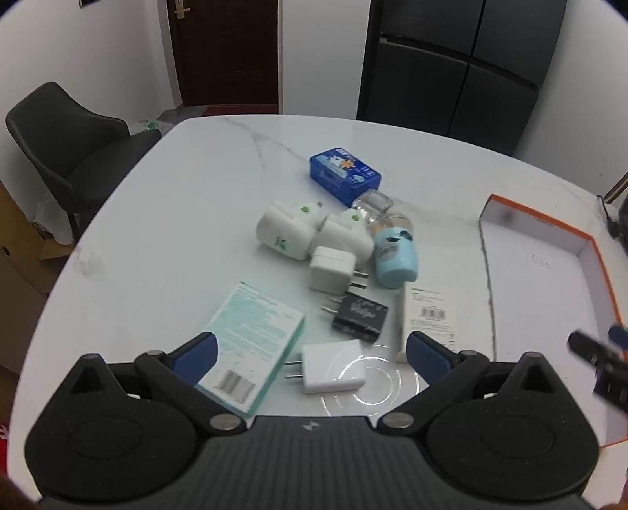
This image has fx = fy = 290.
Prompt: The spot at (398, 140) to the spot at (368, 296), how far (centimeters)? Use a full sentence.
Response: A string stretched from the spot at (398, 140) to the spot at (368, 296) would measure 34.0 cm.

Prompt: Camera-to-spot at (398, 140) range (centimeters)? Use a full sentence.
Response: Relative to the camera, the spot at (398, 140) sits at a depth of 48.5 cm.

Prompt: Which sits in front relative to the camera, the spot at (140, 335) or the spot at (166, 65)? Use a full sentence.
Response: Between the spot at (140, 335) and the spot at (166, 65), the one that comes first in depth is the spot at (140, 335).

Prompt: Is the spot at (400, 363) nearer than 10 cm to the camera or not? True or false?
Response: false

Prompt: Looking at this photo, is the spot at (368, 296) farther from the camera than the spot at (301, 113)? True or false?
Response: false

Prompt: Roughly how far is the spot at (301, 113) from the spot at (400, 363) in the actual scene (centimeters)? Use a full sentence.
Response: A string stretched from the spot at (301, 113) to the spot at (400, 363) would measure 124.0 cm.

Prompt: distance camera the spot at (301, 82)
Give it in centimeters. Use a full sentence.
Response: The distance from the camera to the spot at (301, 82) is 107.2 cm.

